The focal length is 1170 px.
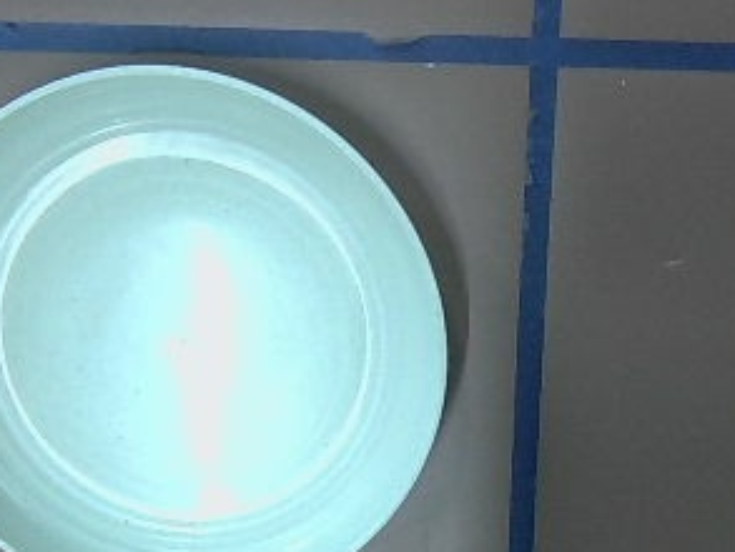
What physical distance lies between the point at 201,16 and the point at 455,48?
3.50 inches

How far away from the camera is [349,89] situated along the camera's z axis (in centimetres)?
42.6

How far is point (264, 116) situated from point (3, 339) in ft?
0.424

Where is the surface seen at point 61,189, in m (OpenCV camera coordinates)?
(-0.107, -0.030, 0.431)

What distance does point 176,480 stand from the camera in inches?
17.55

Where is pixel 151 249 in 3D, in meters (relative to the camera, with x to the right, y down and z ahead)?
(-0.077, -0.009, 0.434)

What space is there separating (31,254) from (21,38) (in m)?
0.075

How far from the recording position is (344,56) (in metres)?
0.424

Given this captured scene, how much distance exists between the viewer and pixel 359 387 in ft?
1.417

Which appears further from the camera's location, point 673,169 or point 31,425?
point 31,425

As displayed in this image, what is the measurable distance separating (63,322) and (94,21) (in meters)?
0.107

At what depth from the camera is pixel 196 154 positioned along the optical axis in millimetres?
425

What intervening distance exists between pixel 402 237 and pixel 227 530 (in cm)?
13.1

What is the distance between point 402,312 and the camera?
42.2 cm

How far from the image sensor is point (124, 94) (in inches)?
16.31

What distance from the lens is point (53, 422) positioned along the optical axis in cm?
44.7

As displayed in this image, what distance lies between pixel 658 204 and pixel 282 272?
138mm

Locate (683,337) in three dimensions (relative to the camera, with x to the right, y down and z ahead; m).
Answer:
(0.117, 0.023, 0.428)

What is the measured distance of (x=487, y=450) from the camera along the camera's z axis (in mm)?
441
